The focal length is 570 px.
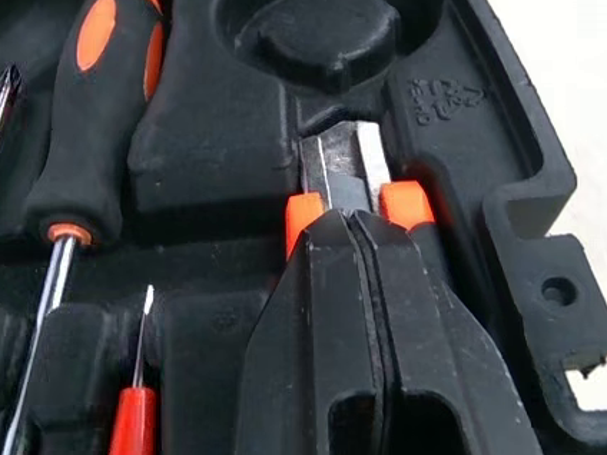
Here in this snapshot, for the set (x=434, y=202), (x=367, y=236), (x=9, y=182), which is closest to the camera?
(x=367, y=236)

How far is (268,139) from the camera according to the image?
0.384 ft

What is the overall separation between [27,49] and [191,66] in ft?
0.175

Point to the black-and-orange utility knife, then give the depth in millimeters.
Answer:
(348,175), 114 millimeters

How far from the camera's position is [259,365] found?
0.064 m

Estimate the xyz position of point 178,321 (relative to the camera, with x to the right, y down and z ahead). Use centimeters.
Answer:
(-2.1, 1.6, 9.7)

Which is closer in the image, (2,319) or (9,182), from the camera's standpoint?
(2,319)

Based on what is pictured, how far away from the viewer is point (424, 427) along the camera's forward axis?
0.061 metres

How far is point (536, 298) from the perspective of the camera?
0.087 metres

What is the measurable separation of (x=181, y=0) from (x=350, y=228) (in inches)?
3.42

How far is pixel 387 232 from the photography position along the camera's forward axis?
0.289 feet

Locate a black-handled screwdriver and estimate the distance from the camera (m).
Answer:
(90, 129), 0.123 m

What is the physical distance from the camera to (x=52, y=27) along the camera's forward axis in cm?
15.3

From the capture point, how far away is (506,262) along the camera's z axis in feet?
0.299

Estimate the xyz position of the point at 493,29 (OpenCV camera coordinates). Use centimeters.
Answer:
(4.0, -4.2, 11.8)

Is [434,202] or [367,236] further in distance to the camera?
[434,202]

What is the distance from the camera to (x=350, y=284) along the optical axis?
7.1 centimetres

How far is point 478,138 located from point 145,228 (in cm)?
7.0
